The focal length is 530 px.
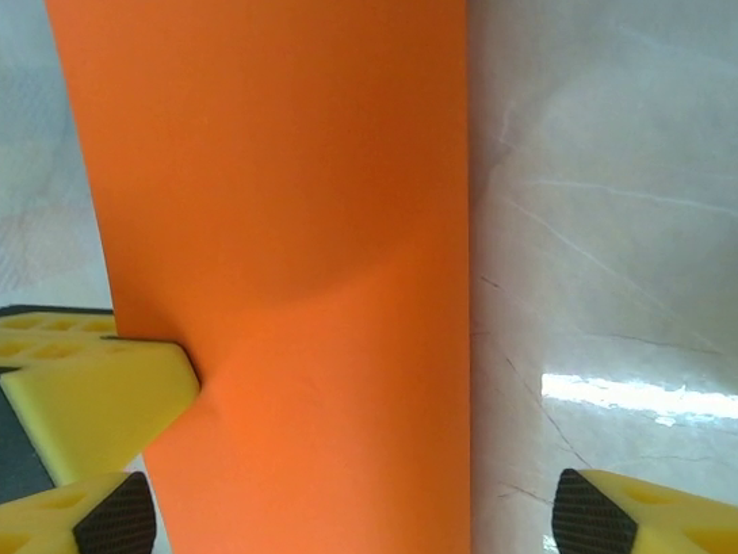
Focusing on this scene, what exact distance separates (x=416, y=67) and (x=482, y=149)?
0.94 inches

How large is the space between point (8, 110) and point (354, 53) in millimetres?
267

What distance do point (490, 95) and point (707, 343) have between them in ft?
0.209

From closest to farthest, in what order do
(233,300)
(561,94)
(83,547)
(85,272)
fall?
(83,547) → (561,94) → (233,300) → (85,272)

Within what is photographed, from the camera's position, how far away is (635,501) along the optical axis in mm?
76

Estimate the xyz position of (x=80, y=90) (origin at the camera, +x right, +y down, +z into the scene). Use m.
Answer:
(-0.066, -0.043, 0.120)

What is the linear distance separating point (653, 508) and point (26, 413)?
0.116 m

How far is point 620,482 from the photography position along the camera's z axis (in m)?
0.083

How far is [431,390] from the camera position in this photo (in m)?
0.128

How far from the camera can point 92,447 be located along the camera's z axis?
0.113 meters

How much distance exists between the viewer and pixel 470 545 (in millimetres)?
165

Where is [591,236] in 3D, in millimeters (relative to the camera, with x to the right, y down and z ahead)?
(44, -8, 109)

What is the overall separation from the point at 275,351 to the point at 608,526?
0.080 meters

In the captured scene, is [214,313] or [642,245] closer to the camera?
[642,245]

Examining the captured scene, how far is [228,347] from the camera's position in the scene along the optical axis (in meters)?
0.131

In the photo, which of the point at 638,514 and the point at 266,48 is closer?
the point at 638,514

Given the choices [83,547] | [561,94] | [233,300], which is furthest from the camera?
[233,300]

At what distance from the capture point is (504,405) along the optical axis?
0.137 metres

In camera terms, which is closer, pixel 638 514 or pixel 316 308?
pixel 638 514

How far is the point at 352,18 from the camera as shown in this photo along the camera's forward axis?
102mm

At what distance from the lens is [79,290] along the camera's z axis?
31.2 centimetres

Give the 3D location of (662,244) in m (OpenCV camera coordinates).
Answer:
(0.054, -0.006, 0.101)

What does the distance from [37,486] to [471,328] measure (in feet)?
0.350
